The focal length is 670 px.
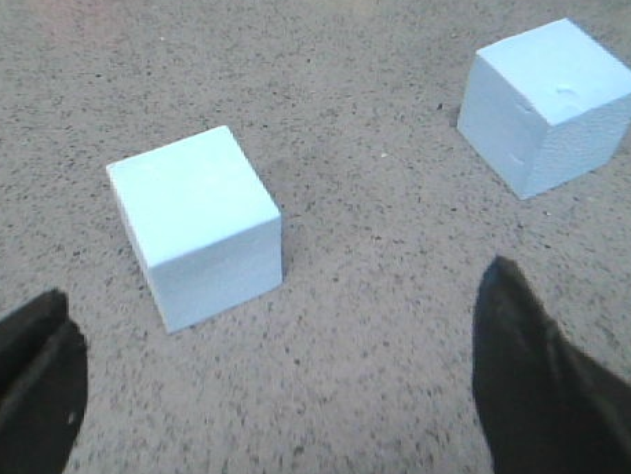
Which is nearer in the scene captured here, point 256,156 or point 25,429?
point 25,429

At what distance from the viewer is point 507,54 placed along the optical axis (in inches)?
13.58

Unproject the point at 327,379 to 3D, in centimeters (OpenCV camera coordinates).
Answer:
(0.5, 6.3, 30.5)

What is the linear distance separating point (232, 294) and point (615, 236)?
197 millimetres

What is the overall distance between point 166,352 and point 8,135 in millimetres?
173

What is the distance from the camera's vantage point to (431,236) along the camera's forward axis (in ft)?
1.150

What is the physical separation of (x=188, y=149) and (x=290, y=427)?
130 mm

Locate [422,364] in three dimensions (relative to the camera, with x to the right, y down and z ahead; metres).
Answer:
(0.048, 0.057, 0.310)

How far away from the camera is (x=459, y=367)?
310 mm

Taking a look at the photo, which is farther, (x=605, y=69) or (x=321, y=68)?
(x=321, y=68)

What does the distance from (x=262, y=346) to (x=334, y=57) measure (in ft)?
0.680

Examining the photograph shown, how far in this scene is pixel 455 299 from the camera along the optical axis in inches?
12.98

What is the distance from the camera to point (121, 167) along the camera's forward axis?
0.978ft

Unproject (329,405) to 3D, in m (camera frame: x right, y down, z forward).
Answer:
(0.006, 0.073, 0.298)

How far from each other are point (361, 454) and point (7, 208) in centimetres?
22.1

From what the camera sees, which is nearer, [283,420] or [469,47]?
[283,420]

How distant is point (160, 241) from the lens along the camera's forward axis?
27.6 cm

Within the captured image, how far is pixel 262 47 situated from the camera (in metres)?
0.436

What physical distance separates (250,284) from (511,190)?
0.154 m

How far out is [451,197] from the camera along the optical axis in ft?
1.199

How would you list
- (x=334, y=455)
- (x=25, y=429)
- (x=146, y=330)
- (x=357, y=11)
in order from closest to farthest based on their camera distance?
(x=25, y=429), (x=334, y=455), (x=146, y=330), (x=357, y=11)

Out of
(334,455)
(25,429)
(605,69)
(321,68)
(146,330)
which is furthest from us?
(321,68)

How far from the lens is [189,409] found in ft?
0.971
